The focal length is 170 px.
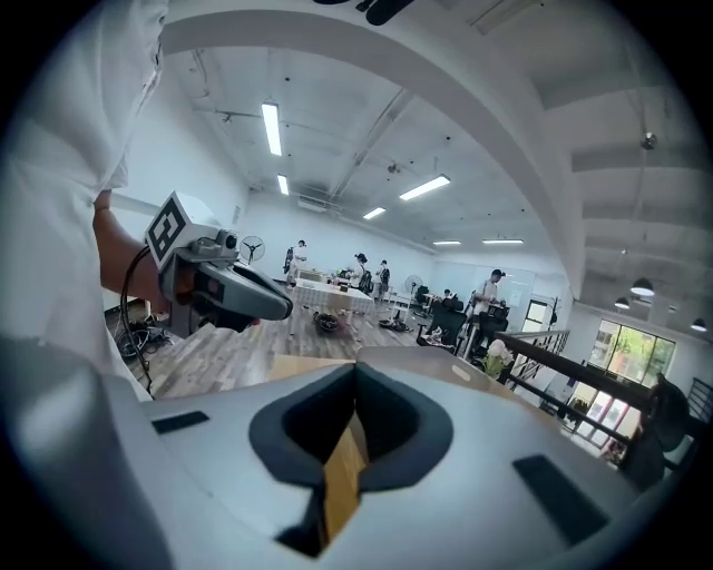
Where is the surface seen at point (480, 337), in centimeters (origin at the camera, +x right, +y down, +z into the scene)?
(200.4, 89.3, 226.8)

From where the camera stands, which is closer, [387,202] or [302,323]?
[302,323]

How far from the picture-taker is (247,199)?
479.1cm

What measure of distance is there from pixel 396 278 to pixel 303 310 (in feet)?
12.16

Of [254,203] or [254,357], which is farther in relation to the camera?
[254,203]

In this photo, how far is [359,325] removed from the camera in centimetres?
350.0

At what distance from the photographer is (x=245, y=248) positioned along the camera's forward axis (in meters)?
4.51

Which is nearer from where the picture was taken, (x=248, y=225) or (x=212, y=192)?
(x=212, y=192)

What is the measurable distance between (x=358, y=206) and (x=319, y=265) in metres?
2.40

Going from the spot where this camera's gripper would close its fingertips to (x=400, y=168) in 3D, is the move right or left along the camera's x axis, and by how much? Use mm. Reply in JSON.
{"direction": "right", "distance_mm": 730}

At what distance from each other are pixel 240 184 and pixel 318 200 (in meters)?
2.45

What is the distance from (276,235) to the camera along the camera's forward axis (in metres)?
5.12

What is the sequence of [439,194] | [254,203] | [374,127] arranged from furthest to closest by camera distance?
[254,203] > [439,194] > [374,127]

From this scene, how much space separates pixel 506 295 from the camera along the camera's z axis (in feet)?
13.79

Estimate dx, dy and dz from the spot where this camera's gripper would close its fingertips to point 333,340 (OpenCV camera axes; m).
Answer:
(-0.342, 0.859, 2.453)

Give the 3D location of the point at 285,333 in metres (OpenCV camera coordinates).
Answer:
(-1.049, 0.767, 2.360)

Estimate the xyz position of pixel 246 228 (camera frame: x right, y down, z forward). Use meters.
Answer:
(-3.609, -1.777, 4.873)

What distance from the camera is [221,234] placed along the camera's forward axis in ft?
0.60

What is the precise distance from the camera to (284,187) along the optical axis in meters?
3.76

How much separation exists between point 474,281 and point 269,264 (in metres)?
6.90

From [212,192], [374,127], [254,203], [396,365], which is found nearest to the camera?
[396,365]

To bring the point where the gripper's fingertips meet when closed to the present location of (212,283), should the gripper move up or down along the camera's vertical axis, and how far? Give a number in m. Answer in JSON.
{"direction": "up", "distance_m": 0.052}

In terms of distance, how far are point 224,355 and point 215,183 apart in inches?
149.26

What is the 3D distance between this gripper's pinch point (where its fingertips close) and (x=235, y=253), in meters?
0.22

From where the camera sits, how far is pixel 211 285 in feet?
0.49

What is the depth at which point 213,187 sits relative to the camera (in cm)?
281.2

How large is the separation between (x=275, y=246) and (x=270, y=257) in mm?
406
